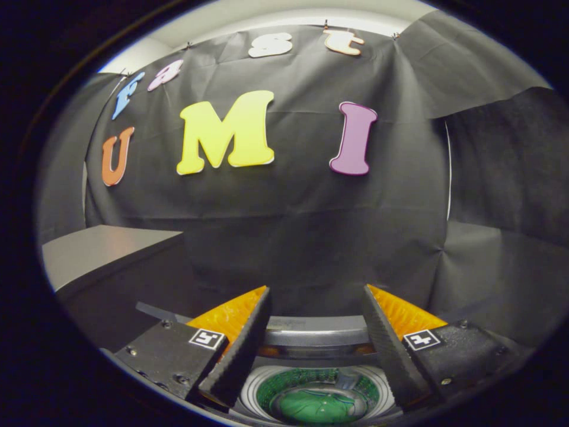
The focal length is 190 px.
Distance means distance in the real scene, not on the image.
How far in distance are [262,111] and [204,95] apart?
11.38 inches

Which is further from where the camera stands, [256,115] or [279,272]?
[279,272]

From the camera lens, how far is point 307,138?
561 millimetres

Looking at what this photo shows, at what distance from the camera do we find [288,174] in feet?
1.927

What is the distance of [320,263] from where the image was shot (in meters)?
0.635

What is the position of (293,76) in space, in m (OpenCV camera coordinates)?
(-0.001, -0.565, 0.516)

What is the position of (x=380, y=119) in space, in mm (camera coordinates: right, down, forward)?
(313, -382, 525)

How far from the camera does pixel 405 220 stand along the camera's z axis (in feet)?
1.756

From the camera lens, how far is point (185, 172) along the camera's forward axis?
600 mm

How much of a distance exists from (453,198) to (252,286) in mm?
812

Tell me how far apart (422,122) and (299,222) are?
1.962 feet

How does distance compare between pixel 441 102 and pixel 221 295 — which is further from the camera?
pixel 221 295

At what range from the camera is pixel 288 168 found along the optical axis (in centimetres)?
58.4

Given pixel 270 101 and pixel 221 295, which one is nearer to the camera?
pixel 270 101

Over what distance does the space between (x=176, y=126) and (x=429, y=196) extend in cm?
96.9

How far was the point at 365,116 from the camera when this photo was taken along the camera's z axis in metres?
0.523

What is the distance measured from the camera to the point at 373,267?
60.7cm

